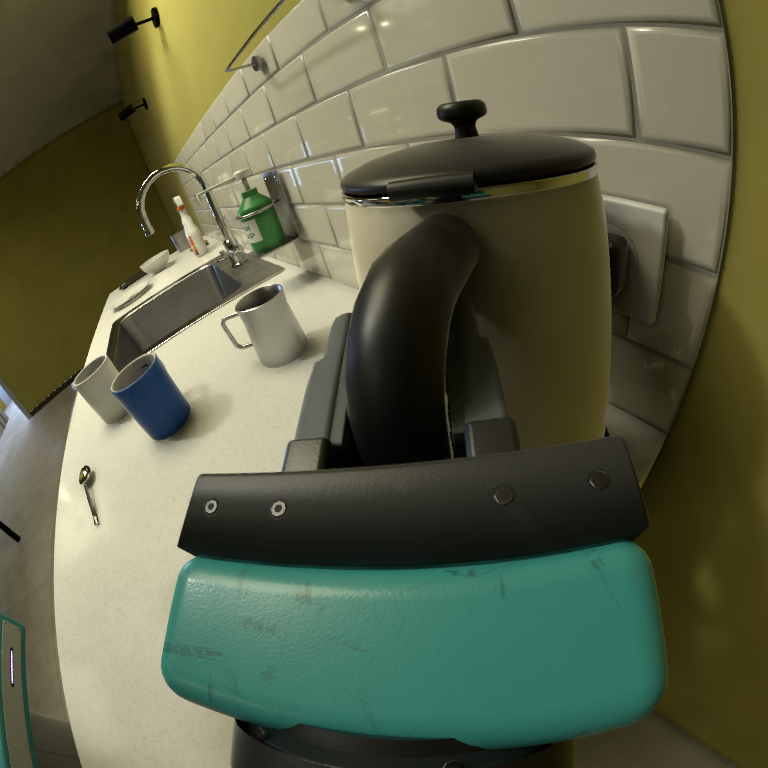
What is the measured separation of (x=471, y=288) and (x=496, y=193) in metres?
0.03

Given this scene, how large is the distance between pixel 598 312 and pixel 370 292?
0.11 meters

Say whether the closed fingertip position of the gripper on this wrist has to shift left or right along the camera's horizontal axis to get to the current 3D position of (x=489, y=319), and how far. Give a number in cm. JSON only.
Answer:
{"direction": "right", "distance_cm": 2.9}

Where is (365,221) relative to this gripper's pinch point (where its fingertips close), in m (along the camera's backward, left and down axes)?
(-0.002, 0.017, -0.049)

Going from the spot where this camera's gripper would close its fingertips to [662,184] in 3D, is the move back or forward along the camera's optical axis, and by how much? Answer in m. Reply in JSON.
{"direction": "forward", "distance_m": 0.025}

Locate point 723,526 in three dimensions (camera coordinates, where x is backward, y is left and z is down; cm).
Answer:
(-22.9, -33.1, 13.9)

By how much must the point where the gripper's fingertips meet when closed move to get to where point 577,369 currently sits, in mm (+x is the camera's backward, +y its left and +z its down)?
(-12, -74, 8)

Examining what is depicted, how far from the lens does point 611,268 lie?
0.19m

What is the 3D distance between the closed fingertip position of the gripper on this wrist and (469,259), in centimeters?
4.1

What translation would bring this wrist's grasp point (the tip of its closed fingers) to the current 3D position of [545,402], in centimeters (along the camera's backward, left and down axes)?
(-1.7, -6.0, 2.2)

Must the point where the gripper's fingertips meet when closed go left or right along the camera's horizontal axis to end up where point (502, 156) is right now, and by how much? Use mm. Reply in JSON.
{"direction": "right", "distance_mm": 30}

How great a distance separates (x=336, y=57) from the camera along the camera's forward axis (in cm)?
29.0

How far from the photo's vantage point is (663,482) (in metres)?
0.28

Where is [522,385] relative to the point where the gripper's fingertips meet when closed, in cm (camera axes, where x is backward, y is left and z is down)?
(-1.2, -4.7, 1.4)

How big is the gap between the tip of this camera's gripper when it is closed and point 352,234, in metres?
0.06

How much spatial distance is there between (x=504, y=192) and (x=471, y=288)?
0.04 m

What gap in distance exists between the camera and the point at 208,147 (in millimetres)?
825

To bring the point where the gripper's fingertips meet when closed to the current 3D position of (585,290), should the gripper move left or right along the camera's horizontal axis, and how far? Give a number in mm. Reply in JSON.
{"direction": "right", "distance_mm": 69}

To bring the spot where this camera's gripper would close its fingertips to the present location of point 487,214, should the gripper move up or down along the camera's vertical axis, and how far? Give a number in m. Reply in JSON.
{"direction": "up", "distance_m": 0.041}

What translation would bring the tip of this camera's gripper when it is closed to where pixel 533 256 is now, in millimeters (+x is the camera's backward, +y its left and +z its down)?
(18, -41, -29)
